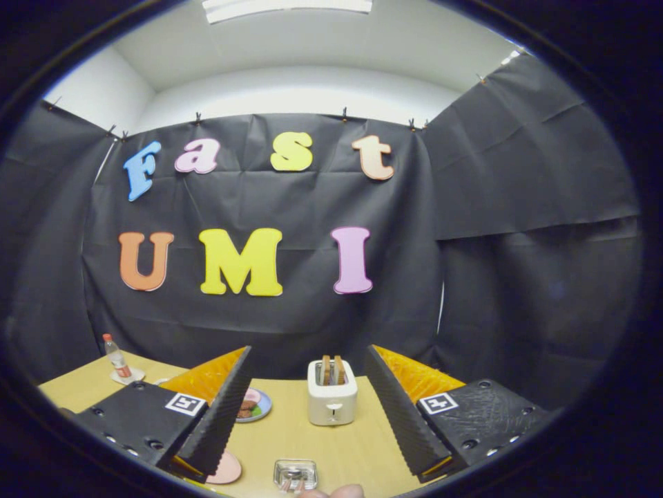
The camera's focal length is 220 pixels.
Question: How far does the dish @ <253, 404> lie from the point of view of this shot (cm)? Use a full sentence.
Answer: The distance from the camera to the dish @ <253, 404> comes out to 47.2 centimeters.

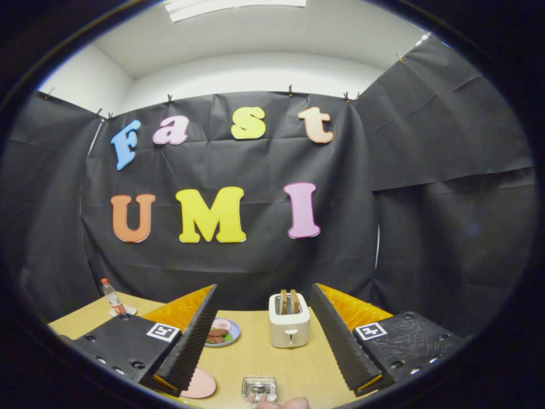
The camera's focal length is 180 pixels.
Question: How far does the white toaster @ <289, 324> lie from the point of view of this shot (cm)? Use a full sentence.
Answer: The distance from the camera to the white toaster @ <289, 324> comes out to 40.4 centimeters.

